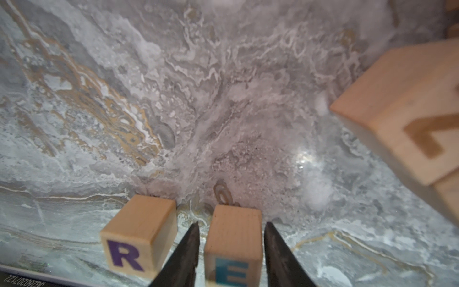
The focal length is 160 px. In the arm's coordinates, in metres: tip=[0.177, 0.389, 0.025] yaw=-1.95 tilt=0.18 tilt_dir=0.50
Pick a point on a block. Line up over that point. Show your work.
Block: pixel (137, 236)
Where the gripper would land: (230, 232)
Offset right in the picture ≈ -0.046 m
Offset up in the picture ≈ 0.007 m (measured parallel to the ground, though from here the point appears below the landing spot)
Picture right, in the arm's axes = (cos(yaw), sin(yaw)) = (cos(-1.95), sin(-1.95)) = (-0.370, -0.929)
Picture up, in the arm's axes = (-sin(yaw), cos(yaw)) = (0.929, -0.370)
Move = offset right · picture right + offset up · picture up = -0.046 · (-0.370, -0.929) + 0.007 · (0.929, -0.370) = (0.024, 0.040) m
New position = tip + move = (0.177, 0.389) + (0.024, 0.040) = (0.201, 0.429) m
Distance to move = √(0.024² + 0.040²) = 0.047 m
Lined up before moving (within 0.02 m)? 0.047 ≥ 0.02, so no
